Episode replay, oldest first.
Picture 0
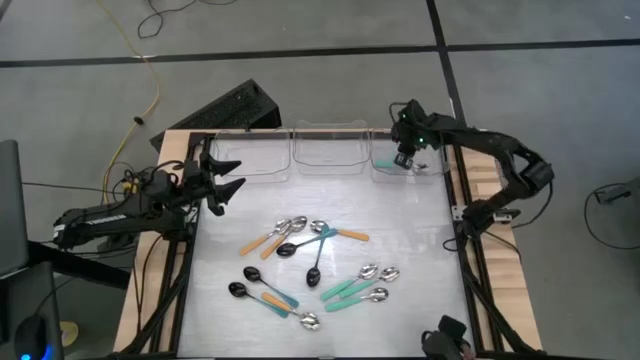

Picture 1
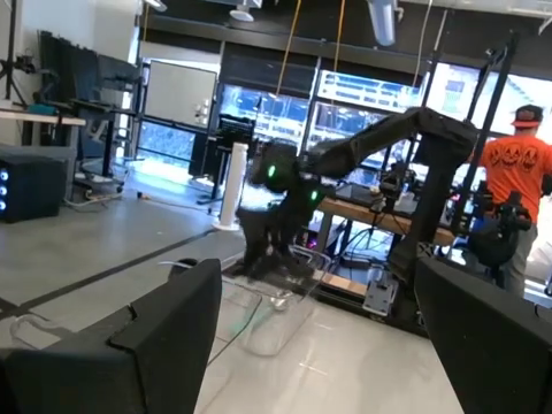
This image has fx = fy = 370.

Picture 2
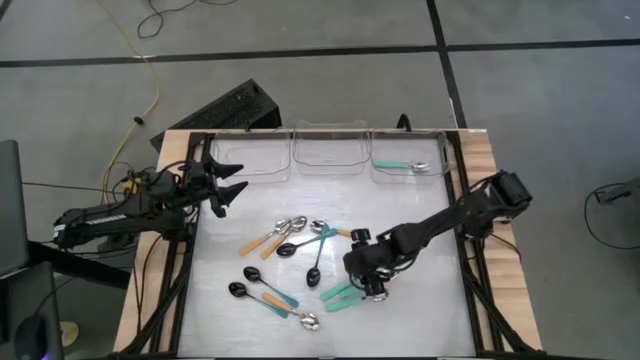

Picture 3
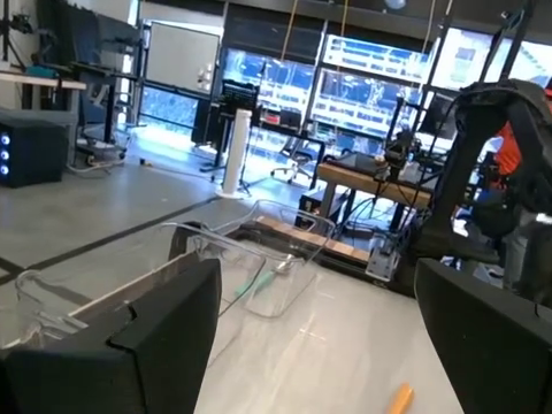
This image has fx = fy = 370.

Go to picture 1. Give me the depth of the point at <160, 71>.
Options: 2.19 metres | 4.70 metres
4.70 metres
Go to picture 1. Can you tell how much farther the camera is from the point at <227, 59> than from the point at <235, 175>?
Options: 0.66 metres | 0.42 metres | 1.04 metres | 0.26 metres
1.04 metres
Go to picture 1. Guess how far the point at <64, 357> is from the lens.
0.04 metres
